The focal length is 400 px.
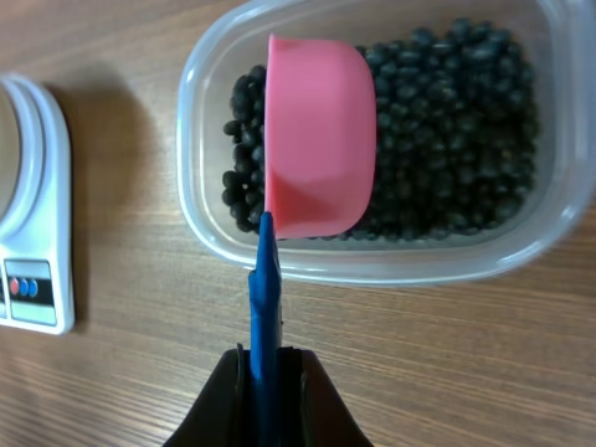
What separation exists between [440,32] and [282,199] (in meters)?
0.111

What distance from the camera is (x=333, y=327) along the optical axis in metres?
0.232

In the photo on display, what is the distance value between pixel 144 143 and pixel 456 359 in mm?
249

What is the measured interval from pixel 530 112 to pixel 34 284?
0.359 m

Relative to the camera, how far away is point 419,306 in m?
0.213

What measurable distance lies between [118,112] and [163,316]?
0.162m

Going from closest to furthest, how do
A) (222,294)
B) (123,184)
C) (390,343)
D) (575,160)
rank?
(575,160)
(390,343)
(222,294)
(123,184)

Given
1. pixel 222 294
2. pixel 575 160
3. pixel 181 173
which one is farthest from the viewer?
pixel 222 294

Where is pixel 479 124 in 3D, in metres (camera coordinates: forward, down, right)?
(0.174, -0.042, 0.076)

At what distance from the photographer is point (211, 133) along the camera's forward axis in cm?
19.6

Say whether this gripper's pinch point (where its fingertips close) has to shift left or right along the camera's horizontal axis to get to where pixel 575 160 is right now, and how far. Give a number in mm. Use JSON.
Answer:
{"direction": "right", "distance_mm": 89}

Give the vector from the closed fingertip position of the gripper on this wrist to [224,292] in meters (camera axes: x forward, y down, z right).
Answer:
(0.169, 0.011, -0.043)

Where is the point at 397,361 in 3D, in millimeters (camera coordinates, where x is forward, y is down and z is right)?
(217, 73, 53)

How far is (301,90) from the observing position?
0.127 metres

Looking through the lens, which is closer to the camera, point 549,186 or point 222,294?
point 549,186

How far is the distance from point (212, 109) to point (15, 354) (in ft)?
1.100

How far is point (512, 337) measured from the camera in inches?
7.69

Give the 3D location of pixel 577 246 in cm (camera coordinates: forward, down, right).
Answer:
(18.5, 1.0, 12.4)

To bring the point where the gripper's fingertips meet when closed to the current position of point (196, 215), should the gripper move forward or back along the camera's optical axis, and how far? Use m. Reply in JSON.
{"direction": "forward", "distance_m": 0.088}

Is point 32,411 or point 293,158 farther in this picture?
point 32,411

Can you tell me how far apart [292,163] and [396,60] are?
0.297 feet

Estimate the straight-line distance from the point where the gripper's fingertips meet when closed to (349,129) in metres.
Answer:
0.076

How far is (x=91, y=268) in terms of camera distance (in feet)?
1.045

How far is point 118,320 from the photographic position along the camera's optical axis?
1.000 ft

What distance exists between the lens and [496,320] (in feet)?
0.649

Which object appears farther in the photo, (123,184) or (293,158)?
(123,184)

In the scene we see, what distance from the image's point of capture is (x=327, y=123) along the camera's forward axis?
12.7cm
